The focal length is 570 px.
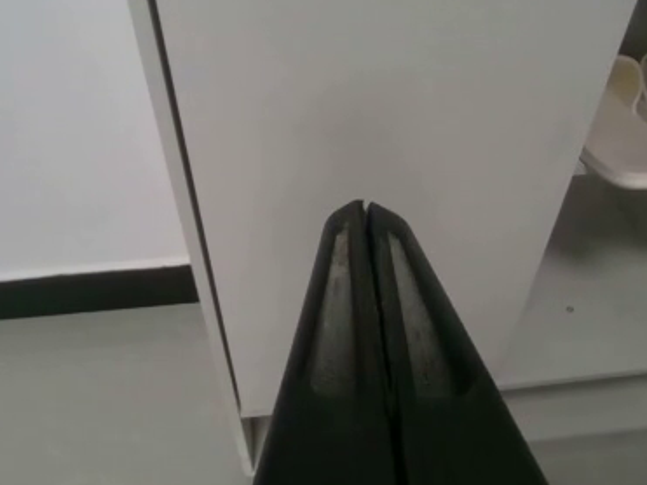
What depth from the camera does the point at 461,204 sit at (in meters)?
0.39

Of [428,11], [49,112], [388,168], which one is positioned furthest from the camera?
[49,112]

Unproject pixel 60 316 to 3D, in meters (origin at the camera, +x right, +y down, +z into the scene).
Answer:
(-0.382, 0.107, 0.823)

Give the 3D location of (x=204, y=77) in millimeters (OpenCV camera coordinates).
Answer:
(-61, -85, 294)

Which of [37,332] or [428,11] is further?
[37,332]

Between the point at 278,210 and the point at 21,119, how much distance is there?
0.41 metres

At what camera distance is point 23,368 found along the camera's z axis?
76.2cm

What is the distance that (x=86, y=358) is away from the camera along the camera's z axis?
2.537ft

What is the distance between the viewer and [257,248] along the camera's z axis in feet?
1.26

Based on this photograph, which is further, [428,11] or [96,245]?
[96,245]

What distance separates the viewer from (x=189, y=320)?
81.9 centimetres

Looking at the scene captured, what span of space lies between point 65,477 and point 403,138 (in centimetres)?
57.9

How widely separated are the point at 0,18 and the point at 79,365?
441 millimetres

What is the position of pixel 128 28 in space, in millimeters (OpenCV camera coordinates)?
(-195, -212, 566)

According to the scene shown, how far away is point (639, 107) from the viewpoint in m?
0.51

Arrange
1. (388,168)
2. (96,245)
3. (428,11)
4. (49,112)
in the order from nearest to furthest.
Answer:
(428,11) → (388,168) → (49,112) → (96,245)

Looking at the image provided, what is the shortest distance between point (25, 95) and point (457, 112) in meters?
0.48

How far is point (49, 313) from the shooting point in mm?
814

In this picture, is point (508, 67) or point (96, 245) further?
point (96, 245)

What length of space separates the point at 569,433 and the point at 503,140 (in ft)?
1.58

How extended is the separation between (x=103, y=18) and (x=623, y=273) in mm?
636

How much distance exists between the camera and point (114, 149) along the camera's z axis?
657mm

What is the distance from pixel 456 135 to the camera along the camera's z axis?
1.138 feet
